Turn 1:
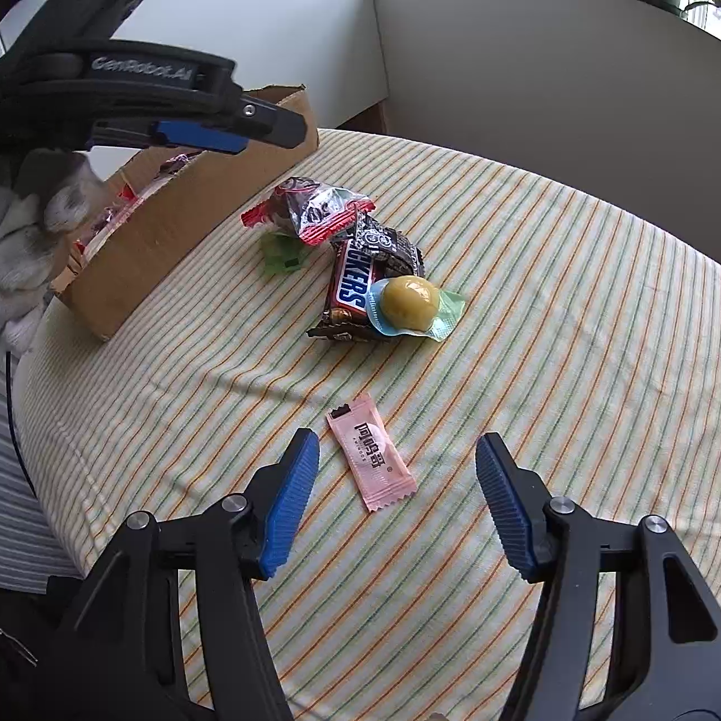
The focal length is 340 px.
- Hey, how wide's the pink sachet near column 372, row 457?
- 20 millimeters
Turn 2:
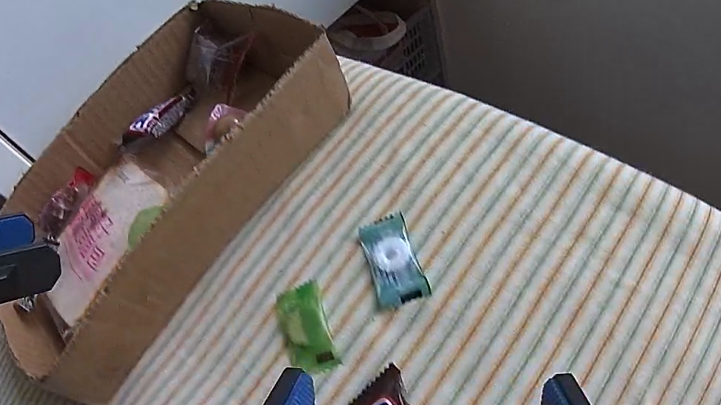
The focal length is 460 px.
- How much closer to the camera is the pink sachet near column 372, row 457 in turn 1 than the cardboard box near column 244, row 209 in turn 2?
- 121 millimeters
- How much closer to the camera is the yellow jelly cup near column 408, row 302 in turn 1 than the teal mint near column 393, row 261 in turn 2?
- 89 millimeters
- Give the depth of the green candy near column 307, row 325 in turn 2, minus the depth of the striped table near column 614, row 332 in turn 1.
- 77 millimeters
